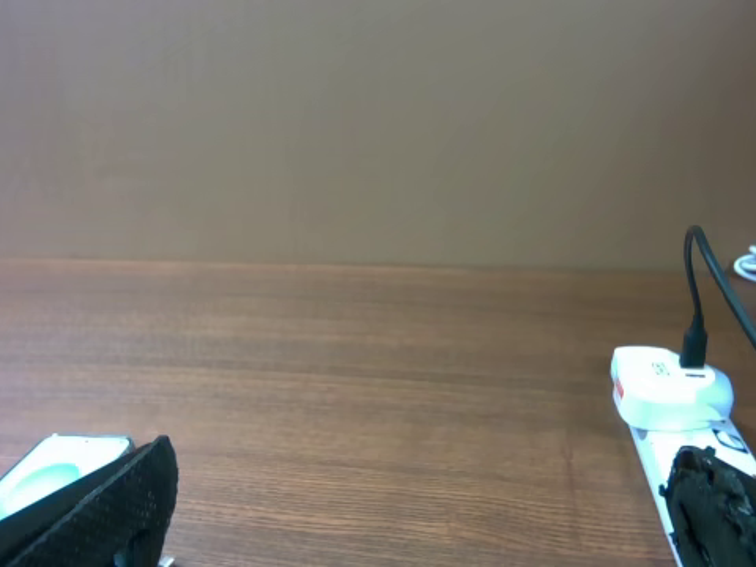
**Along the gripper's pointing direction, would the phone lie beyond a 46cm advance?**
Nope.

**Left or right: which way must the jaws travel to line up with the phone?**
left

